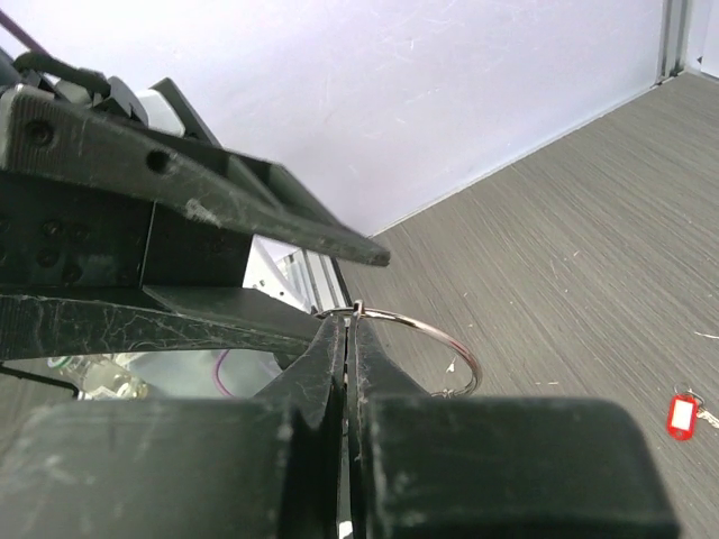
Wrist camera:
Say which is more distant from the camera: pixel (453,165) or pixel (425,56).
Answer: Pixel (453,165)
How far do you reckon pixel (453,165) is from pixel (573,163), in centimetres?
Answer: 21 centimetres
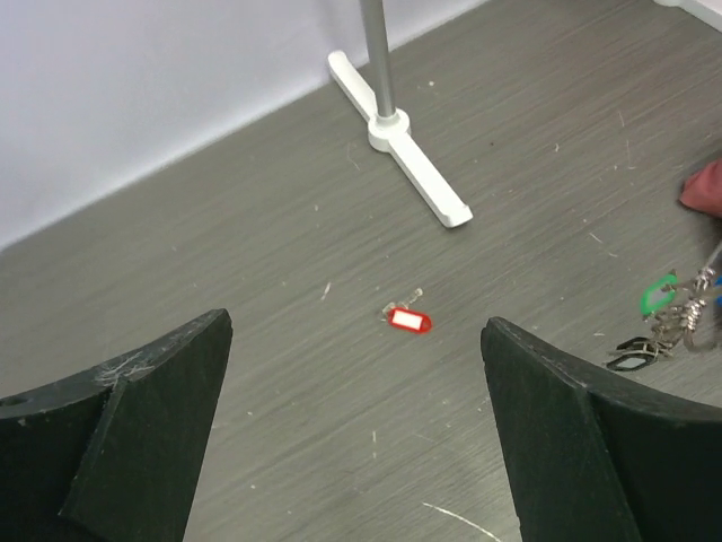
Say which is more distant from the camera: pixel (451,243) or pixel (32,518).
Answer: Pixel (451,243)
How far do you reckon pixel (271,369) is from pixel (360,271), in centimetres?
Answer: 15 centimetres
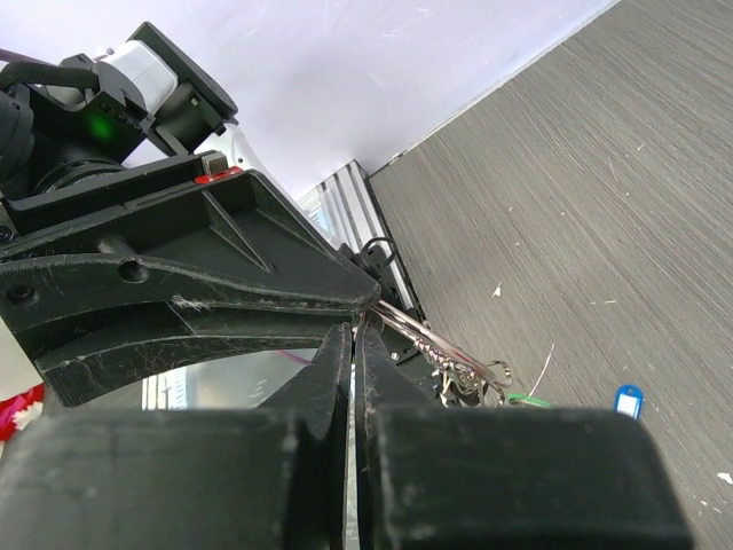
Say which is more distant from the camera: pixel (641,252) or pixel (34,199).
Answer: Pixel (641,252)
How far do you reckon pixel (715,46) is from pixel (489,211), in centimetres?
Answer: 33 centimetres
